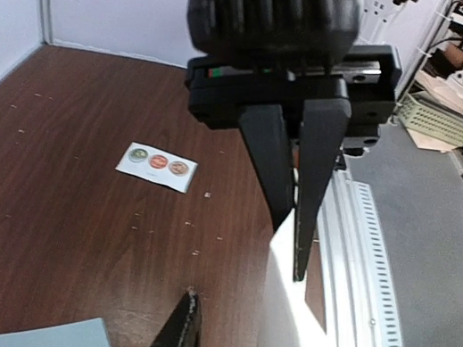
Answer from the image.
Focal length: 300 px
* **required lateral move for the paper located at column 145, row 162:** Left
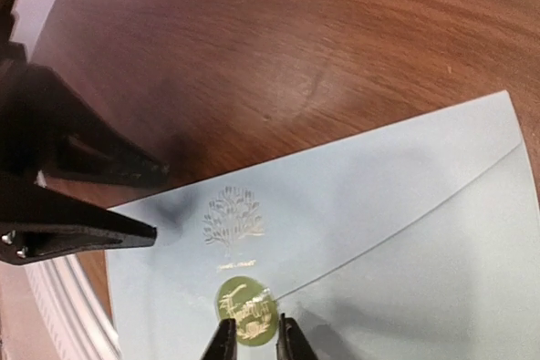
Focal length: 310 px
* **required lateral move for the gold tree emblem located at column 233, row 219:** Left
